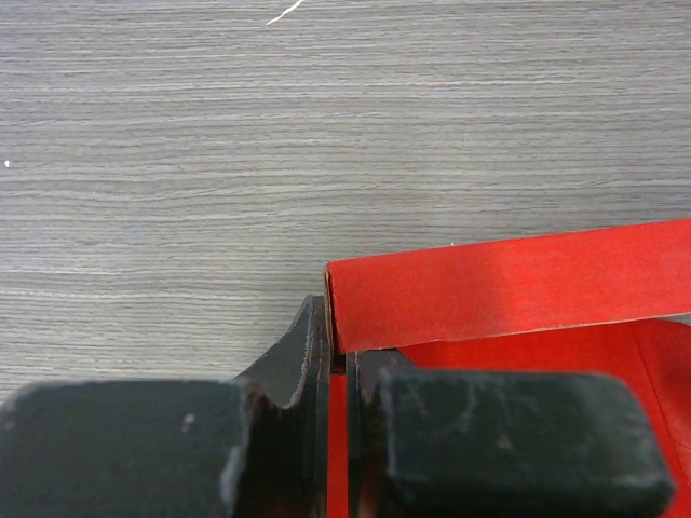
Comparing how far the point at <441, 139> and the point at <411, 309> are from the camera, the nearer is the point at <411, 309>.
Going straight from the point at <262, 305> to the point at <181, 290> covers 0.037 meters.
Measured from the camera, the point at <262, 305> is 0.185 meters away.
